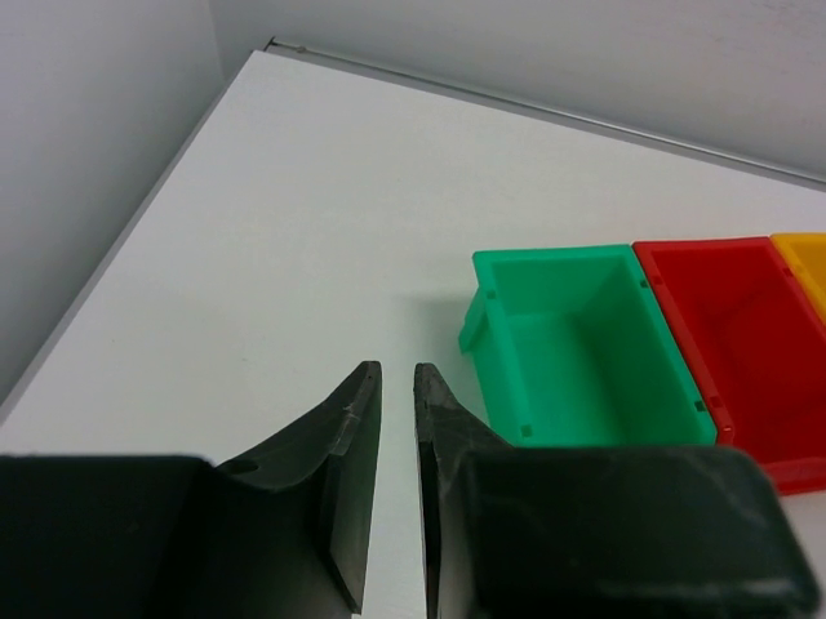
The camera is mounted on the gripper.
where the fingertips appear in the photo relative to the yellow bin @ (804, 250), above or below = below
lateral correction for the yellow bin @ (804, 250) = right
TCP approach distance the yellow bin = 205 mm
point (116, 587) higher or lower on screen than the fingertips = lower
